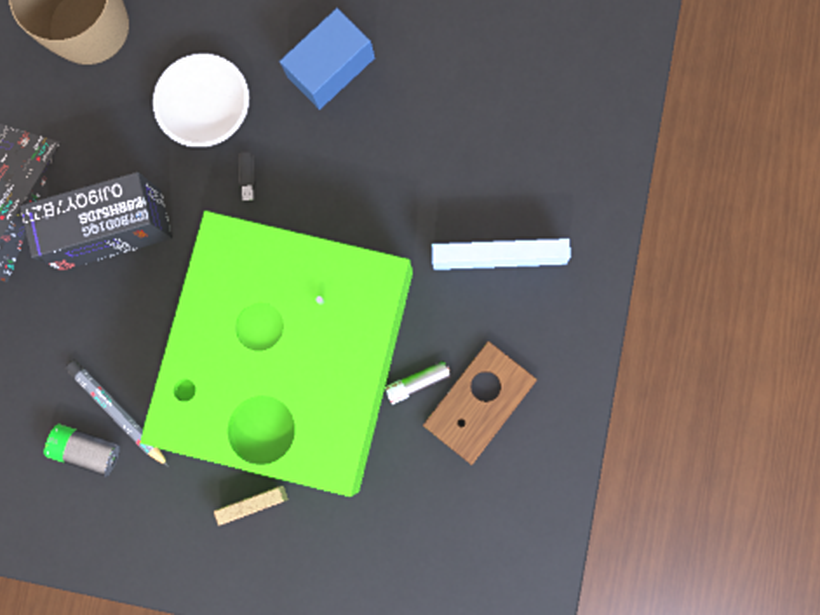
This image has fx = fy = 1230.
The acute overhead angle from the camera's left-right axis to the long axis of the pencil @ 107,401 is 44 deg.
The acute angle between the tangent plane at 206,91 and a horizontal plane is 2 deg.
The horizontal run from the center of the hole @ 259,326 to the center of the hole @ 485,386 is 17.2 cm.
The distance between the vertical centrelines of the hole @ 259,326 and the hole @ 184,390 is 7.1 cm.
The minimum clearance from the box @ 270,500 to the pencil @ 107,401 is 5.1 cm.
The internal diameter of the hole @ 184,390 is 1.7 cm.
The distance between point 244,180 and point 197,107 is 7.6 cm.
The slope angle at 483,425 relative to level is 0 deg.
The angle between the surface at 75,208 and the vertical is 90 deg.
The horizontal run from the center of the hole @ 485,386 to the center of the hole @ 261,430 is 16.7 cm.
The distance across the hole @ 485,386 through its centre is 2.4 cm.
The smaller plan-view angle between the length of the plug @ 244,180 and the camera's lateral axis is 85 deg.
